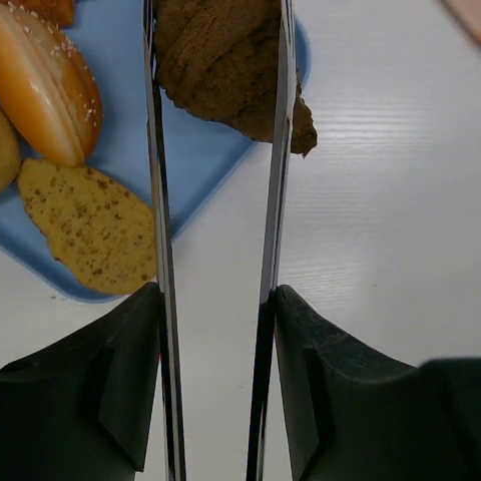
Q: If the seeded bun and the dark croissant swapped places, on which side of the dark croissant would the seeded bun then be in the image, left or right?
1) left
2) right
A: 2) right
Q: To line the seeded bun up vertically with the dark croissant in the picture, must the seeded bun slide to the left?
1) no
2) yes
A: 1) no
